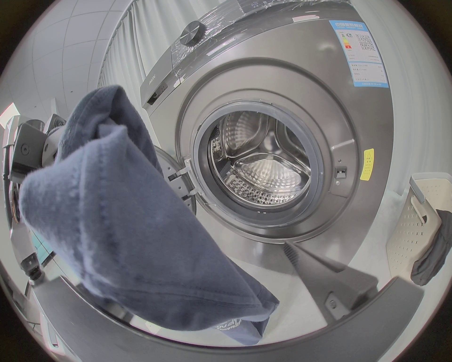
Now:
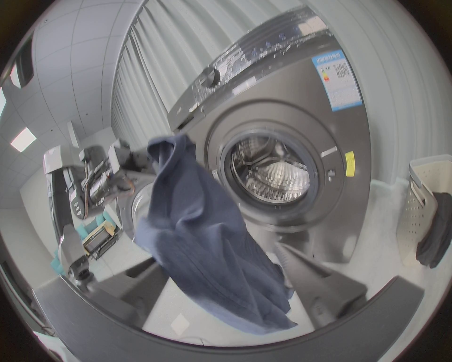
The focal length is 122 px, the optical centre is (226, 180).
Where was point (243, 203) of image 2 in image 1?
[220, 204]
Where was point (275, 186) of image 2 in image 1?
[259, 186]
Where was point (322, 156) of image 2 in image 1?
[332, 149]
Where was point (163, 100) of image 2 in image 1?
hidden
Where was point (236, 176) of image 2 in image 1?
[213, 169]
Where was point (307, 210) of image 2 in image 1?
[302, 218]
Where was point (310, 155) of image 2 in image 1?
[317, 145]
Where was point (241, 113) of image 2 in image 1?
[228, 79]
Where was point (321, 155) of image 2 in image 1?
[332, 147]
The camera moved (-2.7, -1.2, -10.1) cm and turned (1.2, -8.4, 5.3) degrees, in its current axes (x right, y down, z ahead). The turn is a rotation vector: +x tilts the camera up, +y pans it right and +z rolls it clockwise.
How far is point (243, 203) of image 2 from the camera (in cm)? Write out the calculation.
In image 1: (220, 204)
Lens distortion: small
Without the rotation = (220, 204) rotated by (-1.2, 8.4, -5.3) degrees = (240, 206)
Parallax in x = 240 - 243 = -3 px, too small to triangulate
Depth by eye ~ 48.1 cm
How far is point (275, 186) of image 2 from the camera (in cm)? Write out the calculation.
In image 1: (259, 186)
Lens distortion: small
Without the rotation = (259, 186) rotated by (-1.2, 8.4, -5.3) degrees = (280, 185)
Parallax in x = 280 - 275 = 5 px, too small to triangulate
Depth by eye ~ 61.6 cm
